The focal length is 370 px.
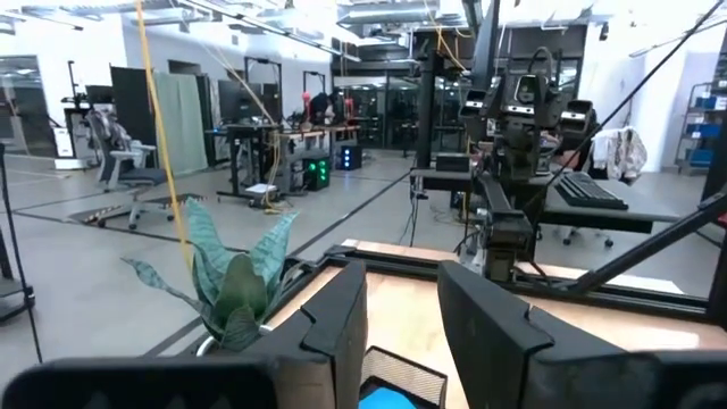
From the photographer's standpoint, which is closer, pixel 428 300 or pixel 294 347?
pixel 294 347

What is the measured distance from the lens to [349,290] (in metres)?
0.083

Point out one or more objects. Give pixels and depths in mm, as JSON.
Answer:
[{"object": "organizer", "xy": [400, 375], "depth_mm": 439}]

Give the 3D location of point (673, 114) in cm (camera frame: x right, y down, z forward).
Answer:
(438.7, -134.6, 520.6)

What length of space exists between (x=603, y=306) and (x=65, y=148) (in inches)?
278.07

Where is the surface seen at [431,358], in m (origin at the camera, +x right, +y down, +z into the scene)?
(0.092, 0.213, 0.521)

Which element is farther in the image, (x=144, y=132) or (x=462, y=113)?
(x=144, y=132)

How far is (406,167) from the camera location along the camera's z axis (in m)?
5.925

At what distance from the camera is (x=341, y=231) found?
11.760 ft

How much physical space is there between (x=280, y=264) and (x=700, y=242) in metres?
4.317

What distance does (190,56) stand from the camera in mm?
5575

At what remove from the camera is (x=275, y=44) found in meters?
5.452

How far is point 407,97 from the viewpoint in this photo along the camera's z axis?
215.06 inches

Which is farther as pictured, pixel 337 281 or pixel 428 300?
pixel 428 300

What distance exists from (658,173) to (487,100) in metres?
6.684

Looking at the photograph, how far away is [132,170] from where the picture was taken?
379.6 centimetres

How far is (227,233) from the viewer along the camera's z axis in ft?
11.384

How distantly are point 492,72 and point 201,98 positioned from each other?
5.822 metres
